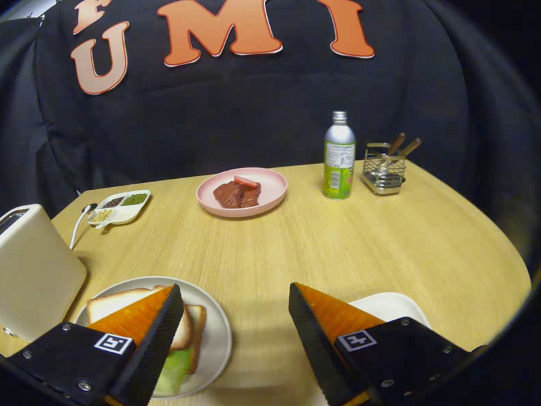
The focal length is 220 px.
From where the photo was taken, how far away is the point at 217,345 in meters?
0.183

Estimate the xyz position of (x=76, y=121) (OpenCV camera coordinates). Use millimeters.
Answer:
(-830, -417, 632)

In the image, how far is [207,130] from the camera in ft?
2.244

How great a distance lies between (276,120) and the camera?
0.666 meters

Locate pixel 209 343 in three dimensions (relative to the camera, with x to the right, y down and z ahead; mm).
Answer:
(-57, 173, 187)

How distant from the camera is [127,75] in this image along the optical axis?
21.22 inches

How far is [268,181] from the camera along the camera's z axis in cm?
56.5

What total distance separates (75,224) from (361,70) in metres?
1.020

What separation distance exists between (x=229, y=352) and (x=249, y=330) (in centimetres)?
5.0

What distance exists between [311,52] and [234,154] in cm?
47.8

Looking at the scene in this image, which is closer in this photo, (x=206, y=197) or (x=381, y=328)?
(x=381, y=328)

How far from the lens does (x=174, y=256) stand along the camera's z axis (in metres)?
0.341

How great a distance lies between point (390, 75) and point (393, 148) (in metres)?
0.445

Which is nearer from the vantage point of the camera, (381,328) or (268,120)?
(381,328)

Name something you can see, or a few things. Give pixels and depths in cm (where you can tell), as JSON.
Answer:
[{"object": "light wooden bench", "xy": [338, 250], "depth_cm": 33.8}, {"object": "stacked bread slices", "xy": [192, 332], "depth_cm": 18.5}, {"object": "cream toaster", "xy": [19, 271]}, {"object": "round white plate", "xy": [219, 332], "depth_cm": 19.7}]

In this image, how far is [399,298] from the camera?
8.14 inches

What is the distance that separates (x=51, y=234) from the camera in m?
0.197

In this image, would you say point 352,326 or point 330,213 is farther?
point 330,213
